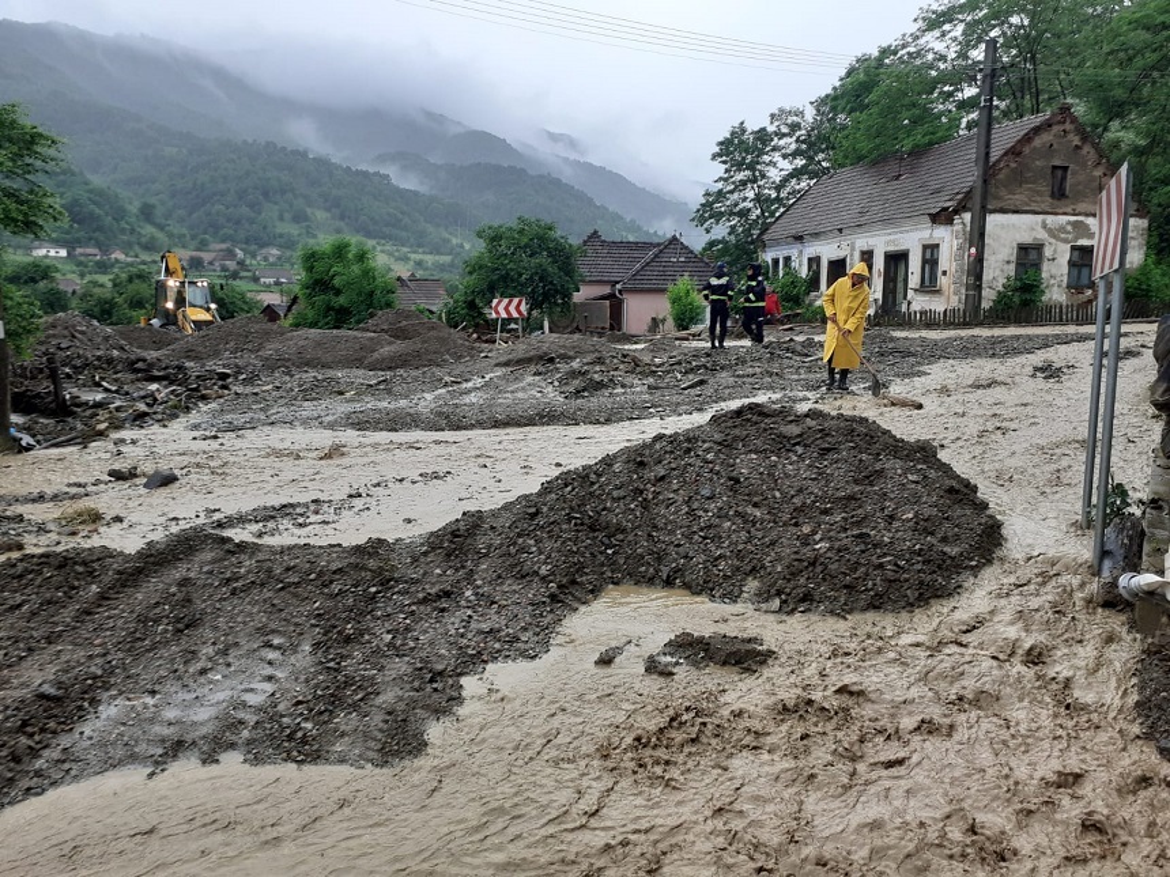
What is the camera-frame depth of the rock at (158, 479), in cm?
890.6
